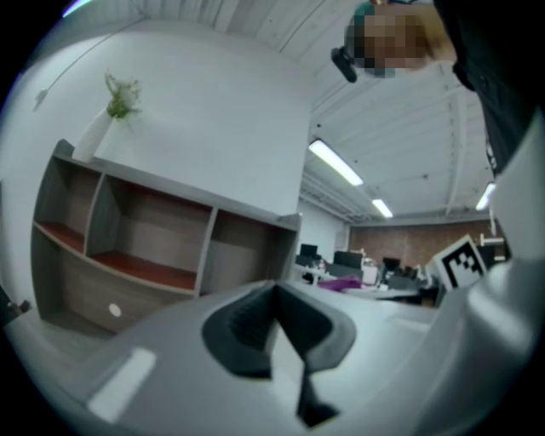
The 3D distance between the point at (253, 266) and the point at (301, 132) comes to 734 mm.
The 3D distance between the point at (386, 223) and the point at (202, 132) comes to 5272 mm.
The 3D distance between the point at (330, 249) and the point at (275, 107) comes to 4714 mm.
The point at (236, 278) appears at a camera distance of 424 mm.
Given the point at (330, 249) and the point at (253, 266), the farther one from the lens is the point at (330, 249).
Seen from the camera, the point at (275, 107) lies at a depth of 560 mm.
